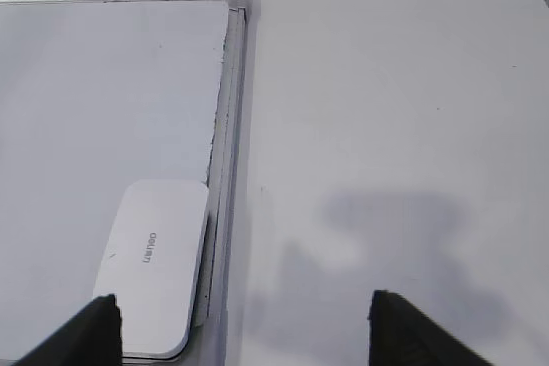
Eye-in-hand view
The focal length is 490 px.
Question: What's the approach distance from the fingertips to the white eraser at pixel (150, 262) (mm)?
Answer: 179 millimetres.

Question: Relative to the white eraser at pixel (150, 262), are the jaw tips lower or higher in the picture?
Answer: Lower.

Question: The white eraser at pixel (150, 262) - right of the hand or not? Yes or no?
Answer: No.

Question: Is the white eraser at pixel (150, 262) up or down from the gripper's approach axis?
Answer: Down.

